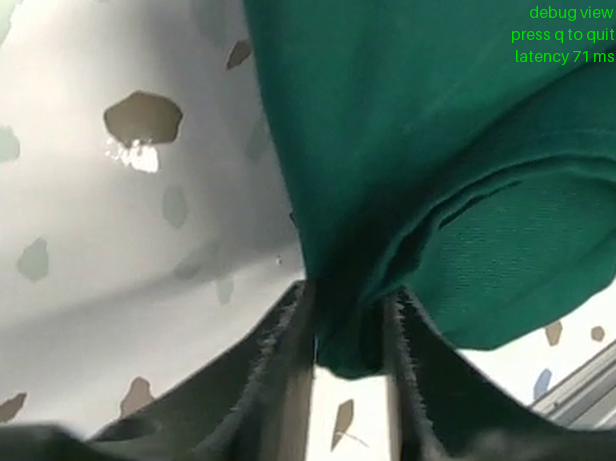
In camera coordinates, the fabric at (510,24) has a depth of 6.3 in.
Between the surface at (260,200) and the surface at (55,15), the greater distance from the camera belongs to the surface at (260,200).
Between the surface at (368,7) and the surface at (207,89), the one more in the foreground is the surface at (368,7).
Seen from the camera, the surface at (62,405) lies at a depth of 6.9 in.
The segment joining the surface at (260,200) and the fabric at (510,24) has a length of 3.3 in.
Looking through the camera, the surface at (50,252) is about 6.4 in away.
